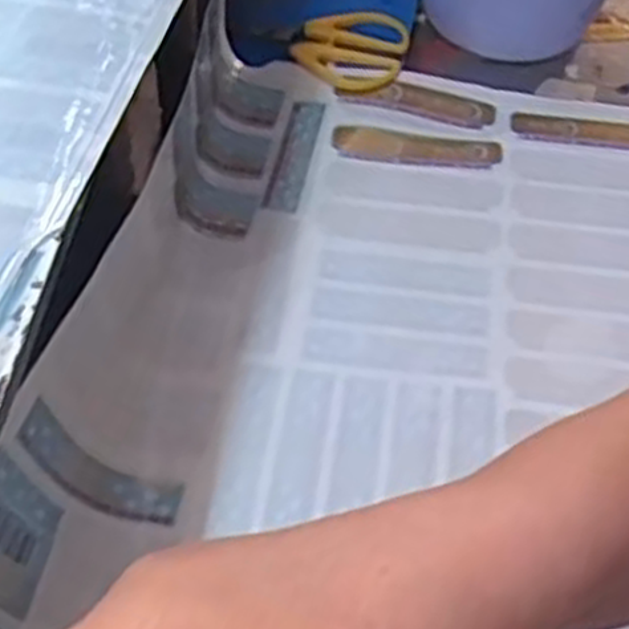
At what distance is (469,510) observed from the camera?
24.2 centimetres

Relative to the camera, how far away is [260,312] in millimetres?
483

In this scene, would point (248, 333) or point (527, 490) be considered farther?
point (248, 333)

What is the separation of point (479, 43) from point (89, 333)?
305 millimetres

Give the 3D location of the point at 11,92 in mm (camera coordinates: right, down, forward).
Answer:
(-110, -81, 376)

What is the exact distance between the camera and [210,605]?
0.750 ft

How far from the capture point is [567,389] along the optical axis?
0.455m

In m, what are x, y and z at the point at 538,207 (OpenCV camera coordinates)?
(0.118, -0.056, 0.524)

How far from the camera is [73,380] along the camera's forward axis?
1.407ft

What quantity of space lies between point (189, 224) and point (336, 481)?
15.3 centimetres

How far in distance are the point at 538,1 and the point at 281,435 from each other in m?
0.290

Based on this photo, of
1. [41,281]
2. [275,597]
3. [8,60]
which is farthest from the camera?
[8,60]

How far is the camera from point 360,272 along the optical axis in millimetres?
496

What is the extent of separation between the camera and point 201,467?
16.97 inches

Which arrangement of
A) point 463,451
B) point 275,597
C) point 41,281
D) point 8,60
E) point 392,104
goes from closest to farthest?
point 275,597, point 41,281, point 8,60, point 463,451, point 392,104

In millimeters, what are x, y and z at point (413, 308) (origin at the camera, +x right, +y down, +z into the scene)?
(47, -3, 484)

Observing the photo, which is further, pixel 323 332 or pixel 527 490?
pixel 323 332

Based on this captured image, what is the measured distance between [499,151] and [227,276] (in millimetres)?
169

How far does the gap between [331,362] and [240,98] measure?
7.21 inches

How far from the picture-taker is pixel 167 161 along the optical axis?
485mm

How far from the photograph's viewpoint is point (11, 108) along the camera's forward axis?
37.1 cm

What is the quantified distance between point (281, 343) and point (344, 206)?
0.306ft
